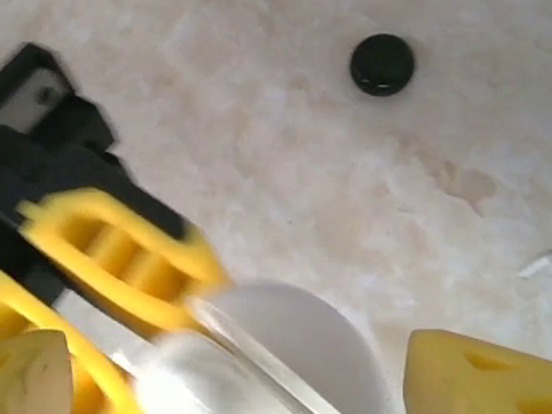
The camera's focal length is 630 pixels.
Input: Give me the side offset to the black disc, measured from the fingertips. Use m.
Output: right by 0.110
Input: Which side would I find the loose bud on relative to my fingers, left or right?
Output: right
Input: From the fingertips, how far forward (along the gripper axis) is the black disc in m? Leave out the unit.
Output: 0.370
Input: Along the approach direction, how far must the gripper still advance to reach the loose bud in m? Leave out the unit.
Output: 0.255
